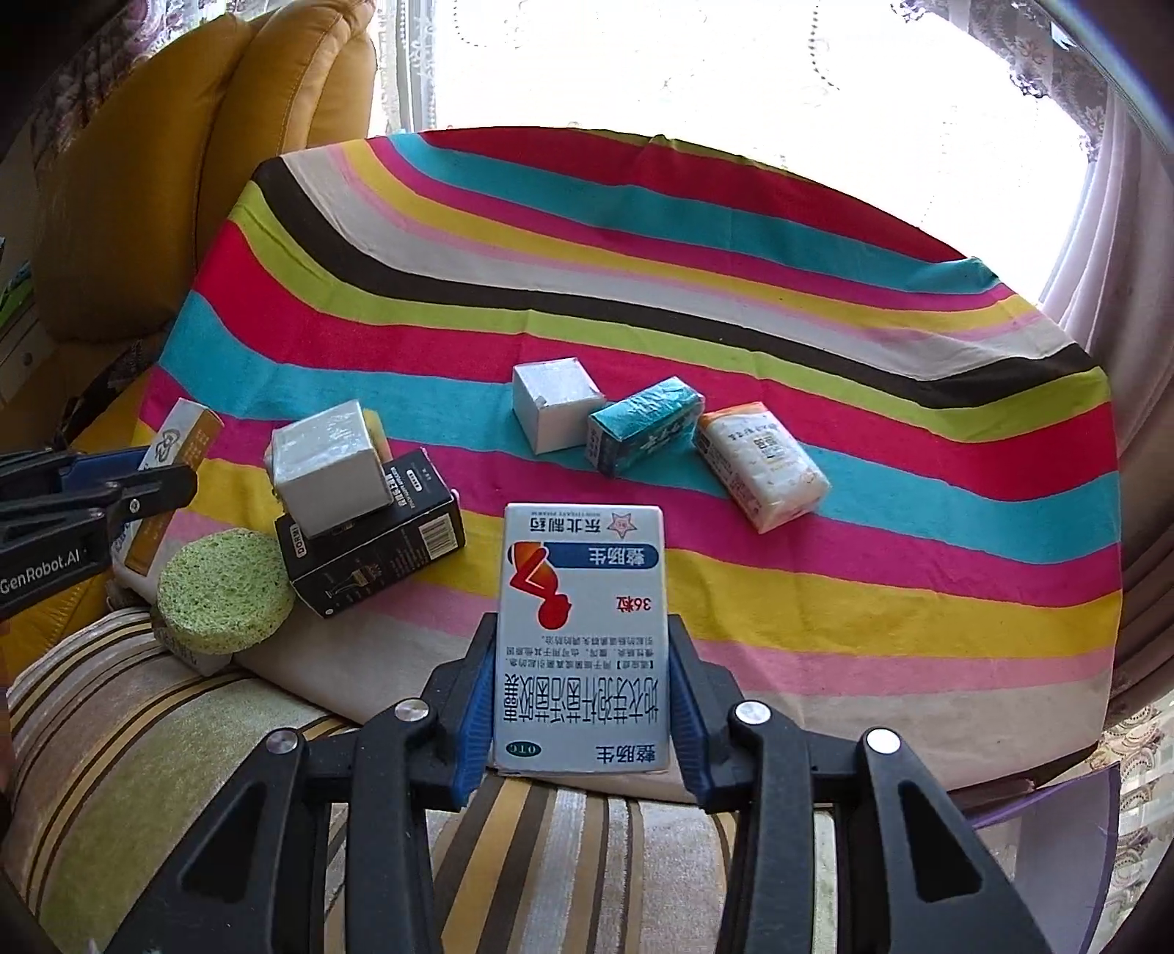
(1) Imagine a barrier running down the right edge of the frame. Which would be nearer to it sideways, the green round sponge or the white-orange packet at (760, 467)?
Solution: the white-orange packet
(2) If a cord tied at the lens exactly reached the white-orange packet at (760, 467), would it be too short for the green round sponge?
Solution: no
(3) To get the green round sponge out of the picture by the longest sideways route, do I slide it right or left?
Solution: right
